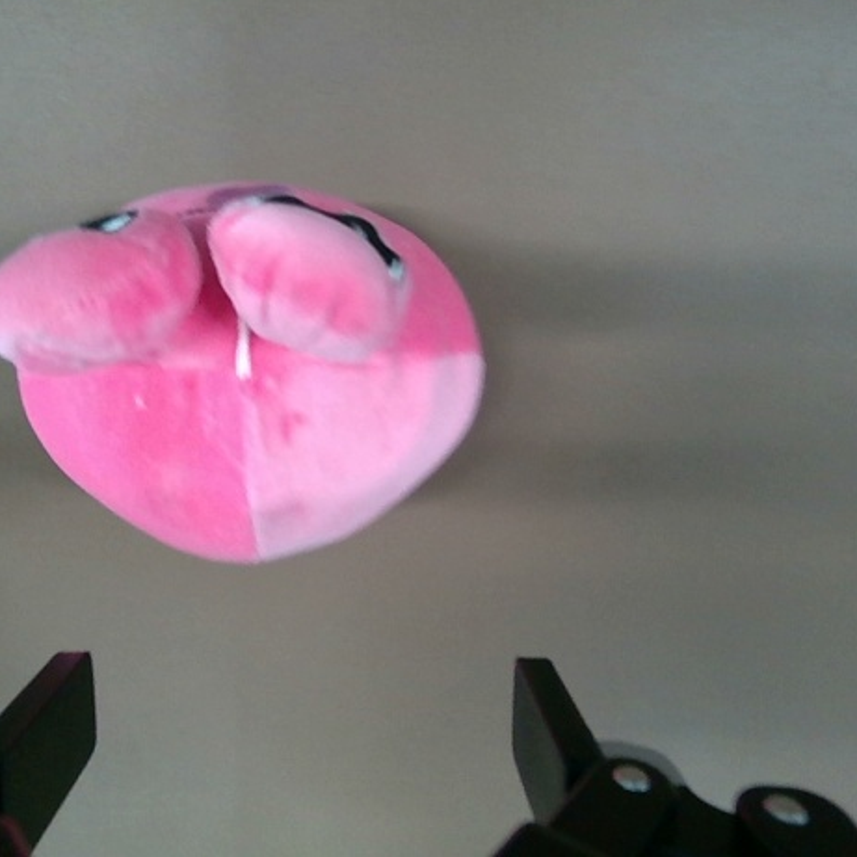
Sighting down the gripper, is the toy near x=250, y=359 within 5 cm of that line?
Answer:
no
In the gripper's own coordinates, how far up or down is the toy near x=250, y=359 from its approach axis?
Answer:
2.7 in up
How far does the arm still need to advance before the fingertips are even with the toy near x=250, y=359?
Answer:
2.5 in
